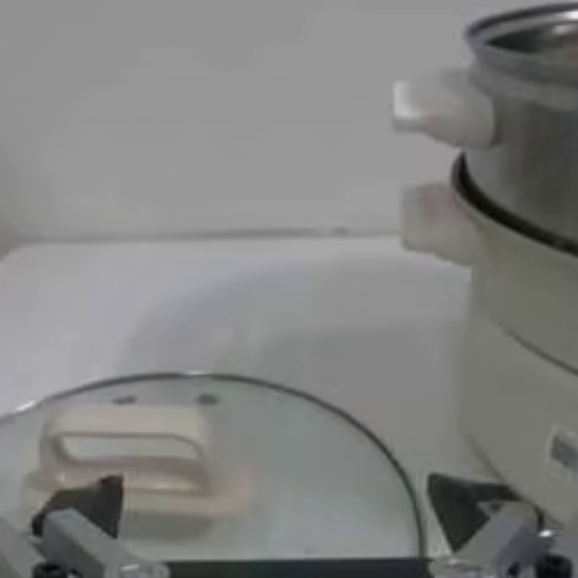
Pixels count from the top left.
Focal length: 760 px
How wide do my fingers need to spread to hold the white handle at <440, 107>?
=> approximately 4.4 cm
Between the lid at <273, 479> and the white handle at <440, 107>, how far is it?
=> approximately 21.1 cm
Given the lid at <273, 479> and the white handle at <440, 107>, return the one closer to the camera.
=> the white handle
